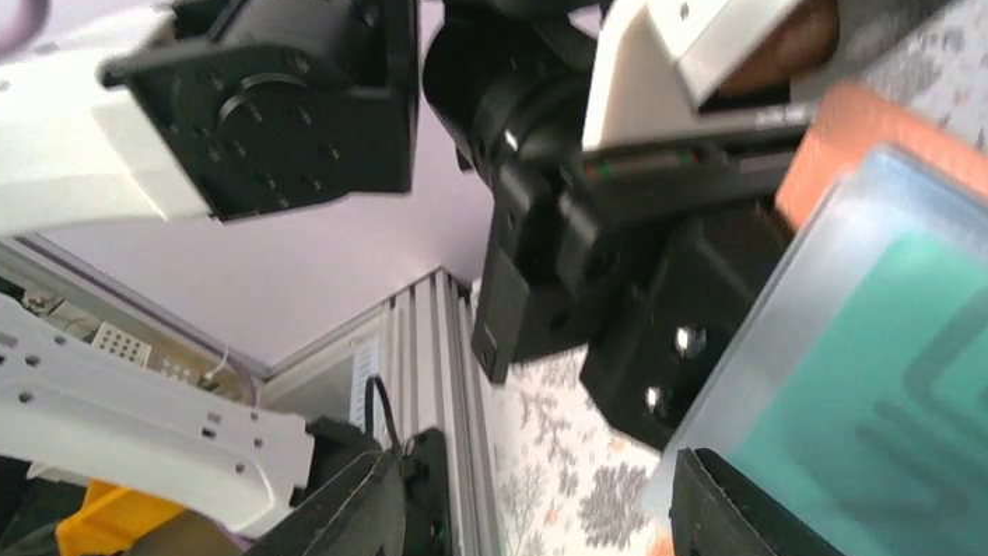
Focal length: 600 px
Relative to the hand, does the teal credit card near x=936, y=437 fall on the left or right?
To center on the teal credit card near x=936, y=437, the arm must translate right.
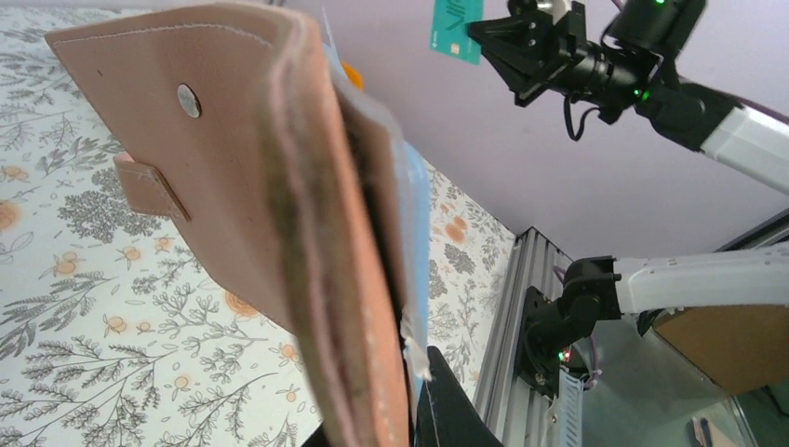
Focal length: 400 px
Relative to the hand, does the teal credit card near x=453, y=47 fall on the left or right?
To center on the teal credit card near x=453, y=47, the arm must translate right.
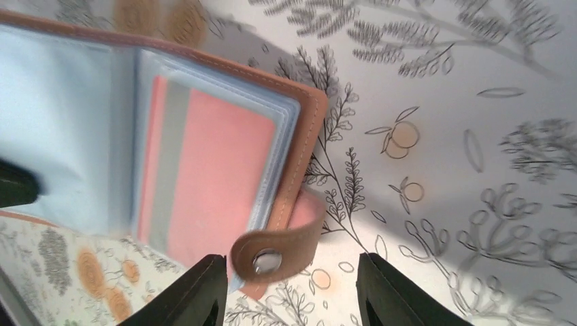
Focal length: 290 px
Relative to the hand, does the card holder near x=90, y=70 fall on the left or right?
To center on the card holder near x=90, y=70, the arm must translate left.
